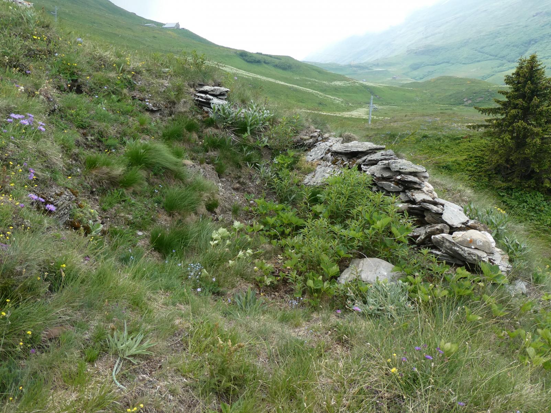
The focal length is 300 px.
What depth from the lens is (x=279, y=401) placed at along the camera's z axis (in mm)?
2252

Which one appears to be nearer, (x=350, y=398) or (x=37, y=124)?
(x=350, y=398)

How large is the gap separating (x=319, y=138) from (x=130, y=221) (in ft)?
19.9

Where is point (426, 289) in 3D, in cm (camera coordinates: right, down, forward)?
(162, 89, 326)

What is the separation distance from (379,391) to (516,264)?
3.62 metres

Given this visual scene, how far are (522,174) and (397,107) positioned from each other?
73.3 m

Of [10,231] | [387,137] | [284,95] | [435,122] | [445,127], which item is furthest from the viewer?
[284,95]

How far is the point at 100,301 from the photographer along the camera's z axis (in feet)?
8.52

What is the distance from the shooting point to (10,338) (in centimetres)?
195

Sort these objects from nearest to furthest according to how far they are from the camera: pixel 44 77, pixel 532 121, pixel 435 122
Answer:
pixel 44 77 → pixel 532 121 → pixel 435 122

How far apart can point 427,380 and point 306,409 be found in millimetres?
923

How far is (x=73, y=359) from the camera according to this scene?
2.02 metres

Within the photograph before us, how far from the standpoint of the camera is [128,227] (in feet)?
14.4

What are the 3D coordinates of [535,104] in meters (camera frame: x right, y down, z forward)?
(7.03, -2.76, 8.14)

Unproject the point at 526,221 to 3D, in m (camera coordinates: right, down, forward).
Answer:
(6.28, 0.37, 7.61)

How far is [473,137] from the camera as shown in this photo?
1183 centimetres

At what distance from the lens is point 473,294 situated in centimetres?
363

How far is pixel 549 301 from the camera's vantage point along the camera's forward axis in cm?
413

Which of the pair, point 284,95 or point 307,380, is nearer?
point 307,380

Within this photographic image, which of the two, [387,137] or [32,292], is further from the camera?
[387,137]

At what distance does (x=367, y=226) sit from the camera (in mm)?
4910

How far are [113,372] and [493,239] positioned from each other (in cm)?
538

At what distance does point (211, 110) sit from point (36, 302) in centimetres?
661
